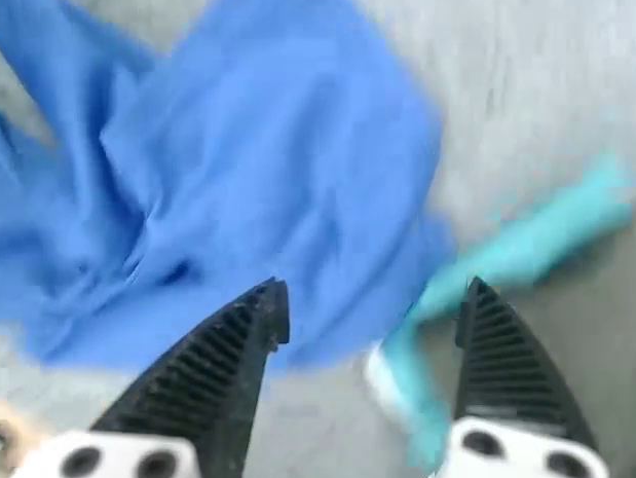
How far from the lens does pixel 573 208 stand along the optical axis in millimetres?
227

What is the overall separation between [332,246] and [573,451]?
0.519 feet

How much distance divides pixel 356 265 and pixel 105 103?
0.132 m

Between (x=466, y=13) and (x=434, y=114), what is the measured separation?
0.139 feet

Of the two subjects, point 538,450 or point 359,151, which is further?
point 359,151

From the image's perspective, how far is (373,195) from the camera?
8.61 inches

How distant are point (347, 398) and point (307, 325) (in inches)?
2.04

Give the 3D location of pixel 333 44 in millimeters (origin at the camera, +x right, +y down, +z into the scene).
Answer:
(6, -81, 194)

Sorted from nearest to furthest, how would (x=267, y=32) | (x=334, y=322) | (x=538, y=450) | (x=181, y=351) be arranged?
(x=538, y=450)
(x=181, y=351)
(x=267, y=32)
(x=334, y=322)

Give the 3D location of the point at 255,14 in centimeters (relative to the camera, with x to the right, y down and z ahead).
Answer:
(-2.5, -9.0, 18.7)

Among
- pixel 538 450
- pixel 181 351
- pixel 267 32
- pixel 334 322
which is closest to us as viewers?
pixel 538 450

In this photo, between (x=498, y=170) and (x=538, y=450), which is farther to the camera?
(x=498, y=170)

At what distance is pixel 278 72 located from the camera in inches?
7.73

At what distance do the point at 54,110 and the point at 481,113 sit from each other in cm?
18.2

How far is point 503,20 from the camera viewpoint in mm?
199

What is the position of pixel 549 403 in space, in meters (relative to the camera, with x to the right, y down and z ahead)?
(0.042, 0.030, 0.086)

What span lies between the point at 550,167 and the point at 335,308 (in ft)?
0.408

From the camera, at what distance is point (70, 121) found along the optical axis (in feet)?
0.627

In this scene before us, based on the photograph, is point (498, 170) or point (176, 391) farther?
point (498, 170)

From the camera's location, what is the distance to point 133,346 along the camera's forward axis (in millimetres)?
231

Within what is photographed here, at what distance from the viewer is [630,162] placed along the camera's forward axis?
228 millimetres

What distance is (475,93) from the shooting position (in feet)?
0.683

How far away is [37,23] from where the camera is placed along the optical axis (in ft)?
0.579
